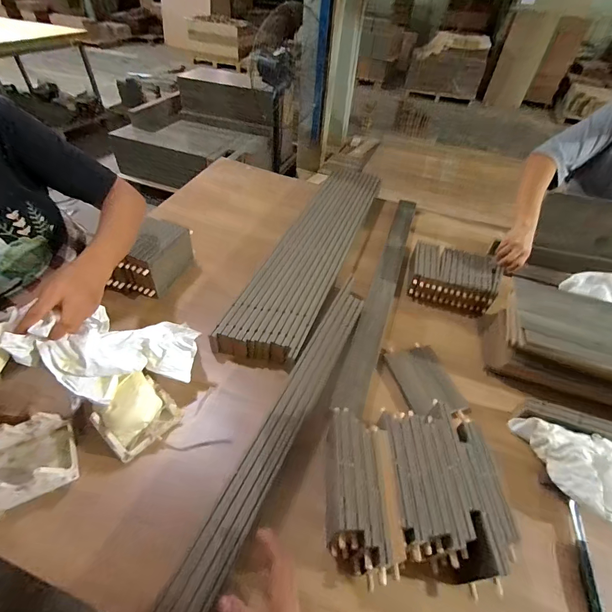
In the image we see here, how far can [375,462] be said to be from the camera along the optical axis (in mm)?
454

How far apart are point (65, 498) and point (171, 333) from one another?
28.6 centimetres

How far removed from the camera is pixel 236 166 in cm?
127.4

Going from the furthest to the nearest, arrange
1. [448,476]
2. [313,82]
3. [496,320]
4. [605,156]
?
[313,82]
[605,156]
[496,320]
[448,476]

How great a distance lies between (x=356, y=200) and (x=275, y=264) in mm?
443

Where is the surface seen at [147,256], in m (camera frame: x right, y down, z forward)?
(-0.351, -0.109, 0.729)

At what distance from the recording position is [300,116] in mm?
2351

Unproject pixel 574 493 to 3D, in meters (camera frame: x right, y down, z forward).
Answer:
(0.423, 0.296, 0.517)

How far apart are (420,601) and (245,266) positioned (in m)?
0.752

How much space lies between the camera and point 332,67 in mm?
2186

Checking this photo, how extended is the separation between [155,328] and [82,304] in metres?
0.121

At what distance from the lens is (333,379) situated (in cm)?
64.9

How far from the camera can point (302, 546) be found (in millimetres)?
466

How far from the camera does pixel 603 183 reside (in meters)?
0.940

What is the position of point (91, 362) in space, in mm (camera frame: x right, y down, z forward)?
(-315, 83, 482)

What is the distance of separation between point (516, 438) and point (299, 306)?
48.9 centimetres

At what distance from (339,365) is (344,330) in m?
0.074

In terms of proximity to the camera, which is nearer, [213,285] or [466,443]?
[466,443]

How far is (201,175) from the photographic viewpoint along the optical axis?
1178mm

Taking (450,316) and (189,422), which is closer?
(189,422)

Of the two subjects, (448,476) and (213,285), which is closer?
(448,476)

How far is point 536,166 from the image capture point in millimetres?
836

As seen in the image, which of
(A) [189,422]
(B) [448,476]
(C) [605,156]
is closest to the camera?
(B) [448,476]
